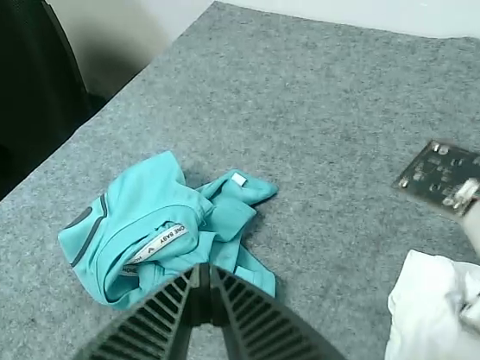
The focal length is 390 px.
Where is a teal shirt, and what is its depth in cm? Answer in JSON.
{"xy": [148, 211], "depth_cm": 34.0}
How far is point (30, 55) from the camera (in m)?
0.580
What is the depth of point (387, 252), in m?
0.328
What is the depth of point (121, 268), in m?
0.314
